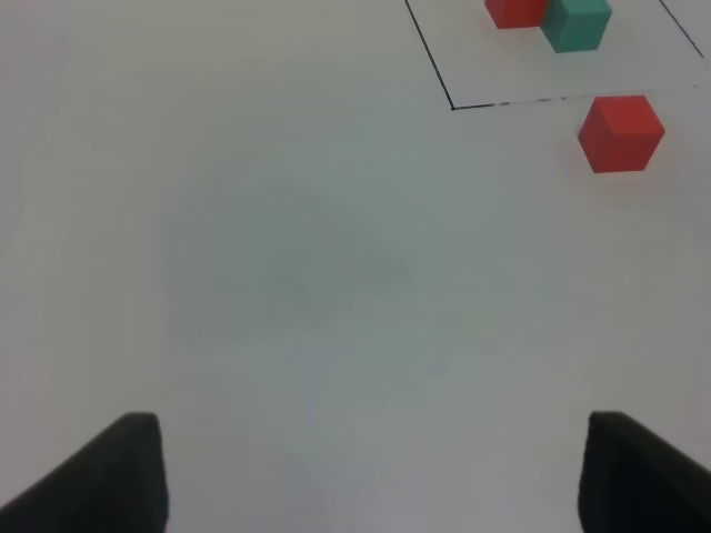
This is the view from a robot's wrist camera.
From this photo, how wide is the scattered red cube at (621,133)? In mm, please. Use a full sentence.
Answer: Edge to edge, the scattered red cube at (621,133) spans 59 mm.
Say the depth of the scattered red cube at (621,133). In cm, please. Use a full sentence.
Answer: From the viewpoint of this photo, the scattered red cube at (621,133) is 47.5 cm away.
